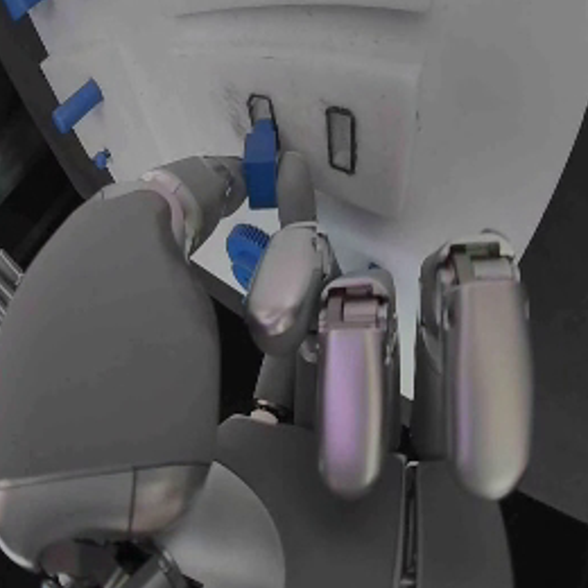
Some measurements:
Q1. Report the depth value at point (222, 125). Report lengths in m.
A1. 0.140 metres.

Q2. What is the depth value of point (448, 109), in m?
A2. Maybe 0.087 metres.

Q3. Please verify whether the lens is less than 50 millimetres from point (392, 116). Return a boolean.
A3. false

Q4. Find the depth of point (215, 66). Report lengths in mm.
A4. Somewhere near 115 millimetres.

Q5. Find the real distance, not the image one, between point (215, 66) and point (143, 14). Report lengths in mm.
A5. 59 millimetres or so.

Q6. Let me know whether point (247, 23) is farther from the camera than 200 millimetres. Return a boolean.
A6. false

